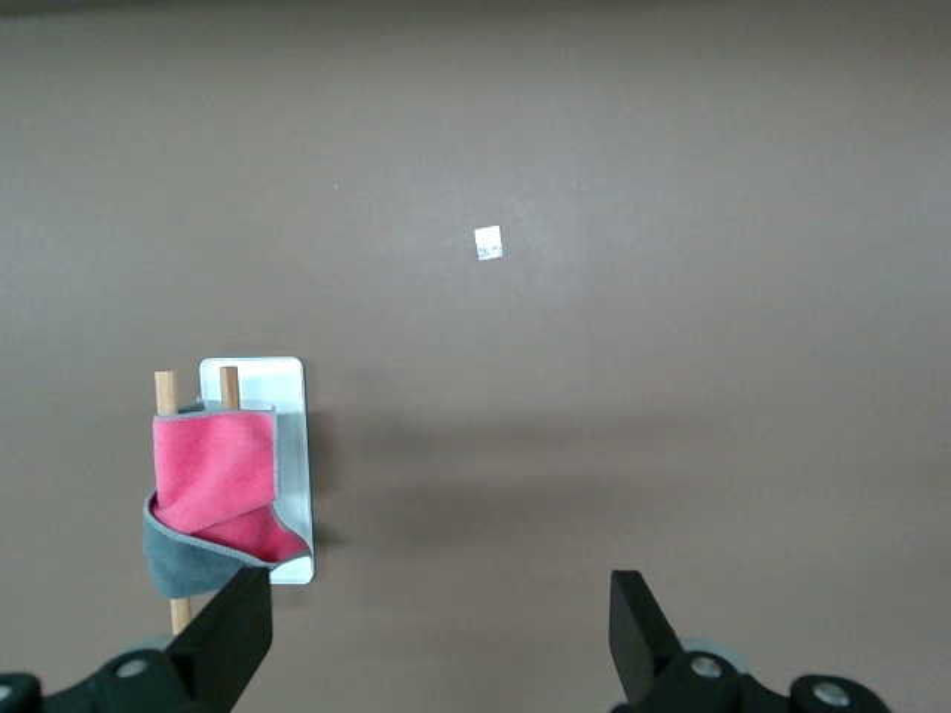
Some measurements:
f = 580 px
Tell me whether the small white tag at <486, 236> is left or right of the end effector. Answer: right
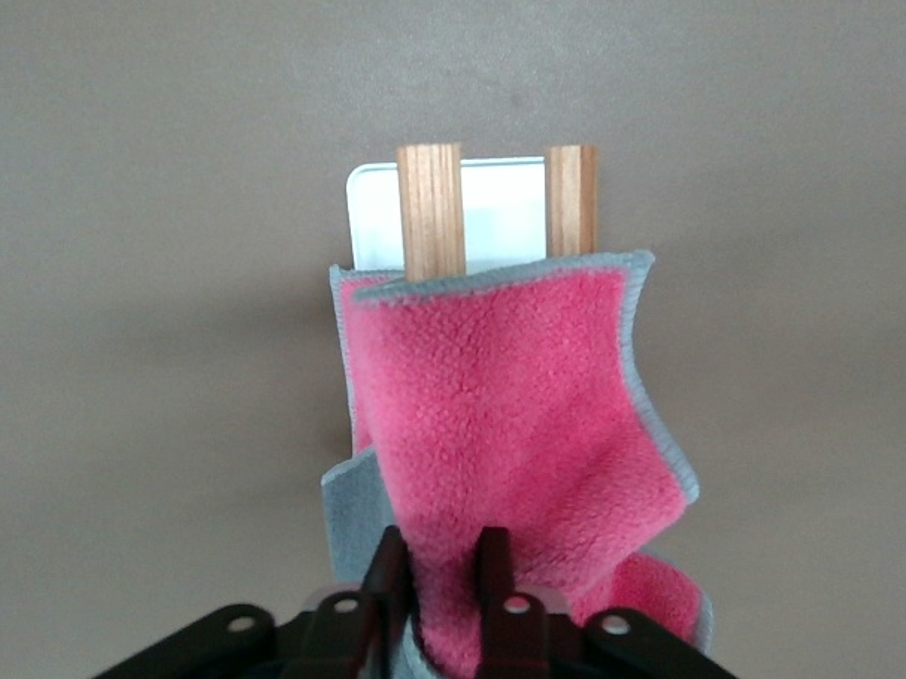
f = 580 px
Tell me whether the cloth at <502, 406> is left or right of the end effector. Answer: right
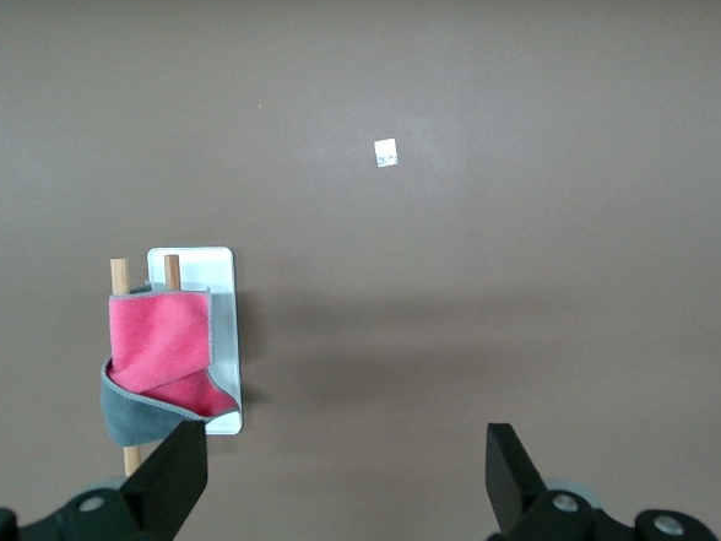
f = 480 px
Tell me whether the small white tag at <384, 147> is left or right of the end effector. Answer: right
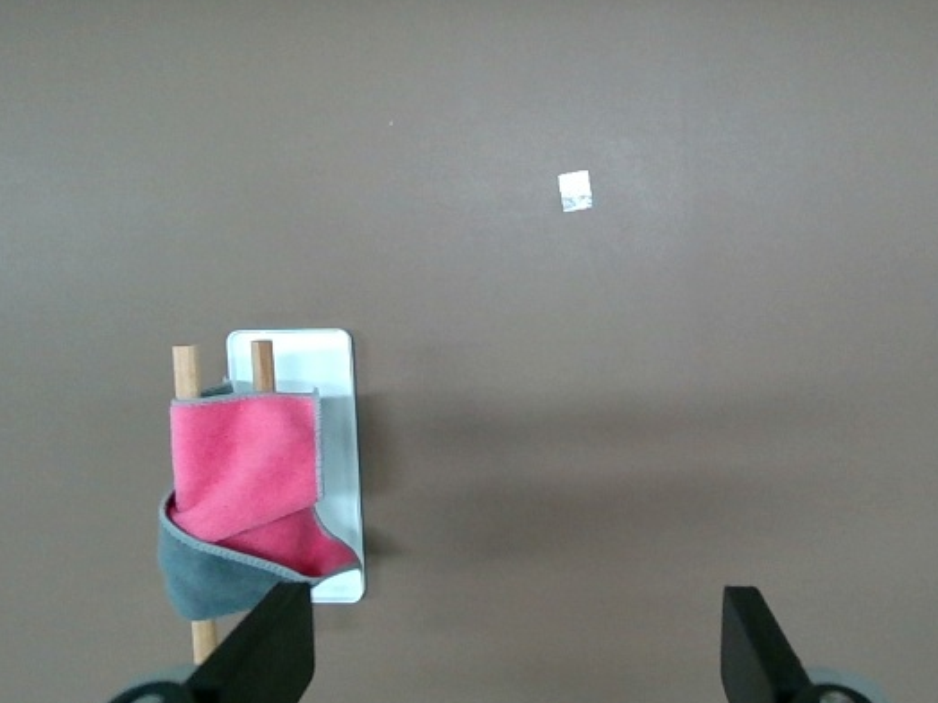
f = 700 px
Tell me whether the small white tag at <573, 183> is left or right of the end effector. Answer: right
